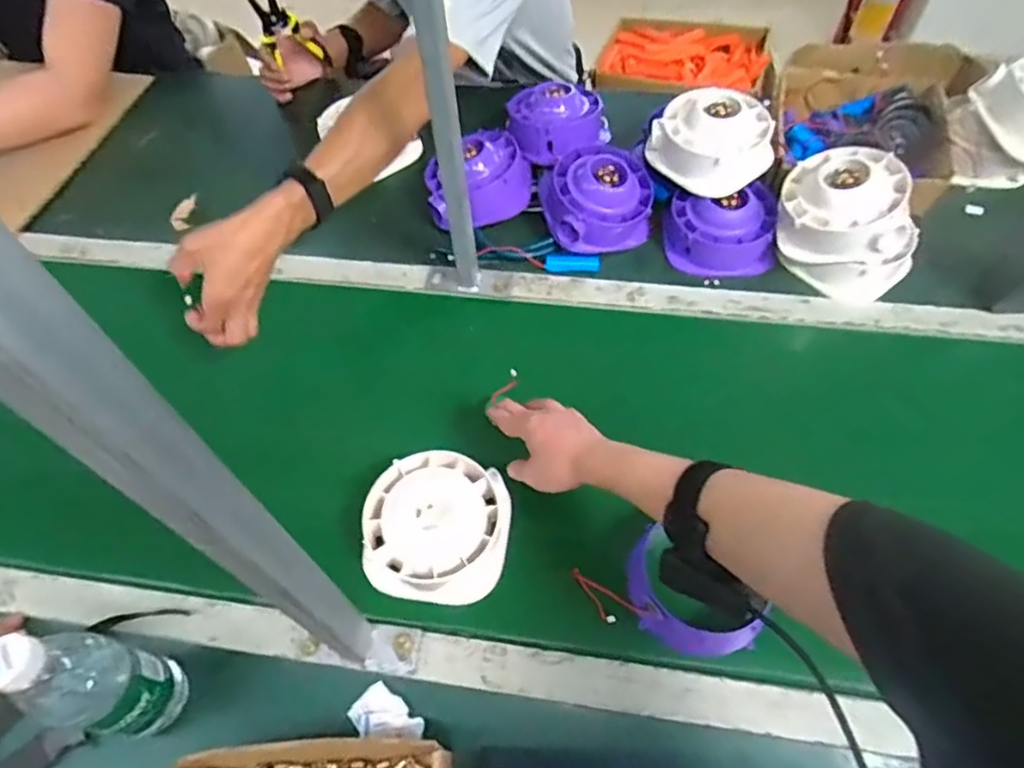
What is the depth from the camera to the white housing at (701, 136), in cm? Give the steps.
Edges: (643, 151), (775, 151)
Actual size parallel to the image plane ≈ 16.3 cm
Size in the image = 775 - 643 = 132 px
Focal length ≈ 620 px
Distance = focal length * actual size / size in the image = 620 * 16.3 / 132 = 76.6 cm
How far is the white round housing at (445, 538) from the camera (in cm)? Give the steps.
Edges: (436, 450), (437, 604)
Actual size parallel to the image plane ≈ 15.0 cm
Size in the image = sqrt((437 - 436)^2 + (604 - 450)^2) = 154 px
Distance = focal length * actual size / size in the image = 620 * 15.0 / 154 = 60.4 cm
